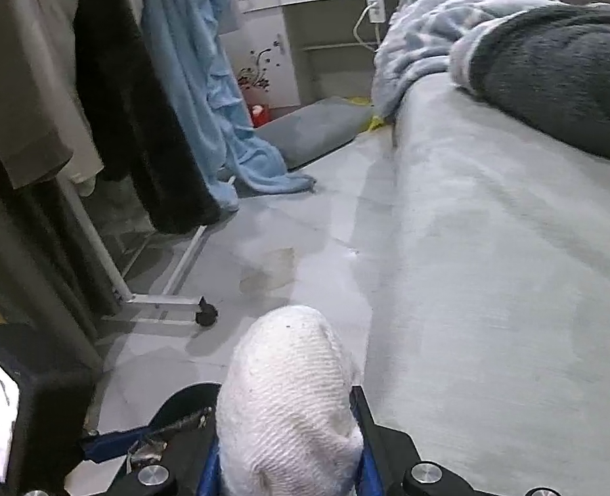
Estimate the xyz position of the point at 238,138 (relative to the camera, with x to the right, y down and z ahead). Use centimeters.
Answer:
(-22.0, -37.1, 131.2)

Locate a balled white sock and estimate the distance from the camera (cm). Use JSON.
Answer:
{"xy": [287, 429], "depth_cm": 8.5}

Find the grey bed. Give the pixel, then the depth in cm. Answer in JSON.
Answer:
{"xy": [586, 311], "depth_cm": 19.5}

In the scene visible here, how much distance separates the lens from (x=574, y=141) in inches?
13.81

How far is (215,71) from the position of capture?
3.643ft

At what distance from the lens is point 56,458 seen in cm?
11.6

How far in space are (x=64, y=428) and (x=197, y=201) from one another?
511 millimetres

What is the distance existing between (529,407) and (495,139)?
1.028 feet

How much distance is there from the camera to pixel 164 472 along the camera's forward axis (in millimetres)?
69

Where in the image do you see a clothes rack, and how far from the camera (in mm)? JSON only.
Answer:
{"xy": [159, 304], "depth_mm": 841}

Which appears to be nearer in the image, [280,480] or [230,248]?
[280,480]

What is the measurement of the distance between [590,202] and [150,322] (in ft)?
2.895

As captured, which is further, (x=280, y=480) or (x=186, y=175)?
(x=186, y=175)

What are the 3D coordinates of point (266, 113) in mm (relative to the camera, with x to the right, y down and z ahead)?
(-154, -556, 1595)

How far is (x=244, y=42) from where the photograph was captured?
4.851ft

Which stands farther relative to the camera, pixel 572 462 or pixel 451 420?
pixel 451 420

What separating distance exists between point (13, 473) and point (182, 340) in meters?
0.752

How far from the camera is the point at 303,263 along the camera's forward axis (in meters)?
0.963

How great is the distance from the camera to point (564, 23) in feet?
1.138

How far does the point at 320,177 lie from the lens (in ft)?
4.203
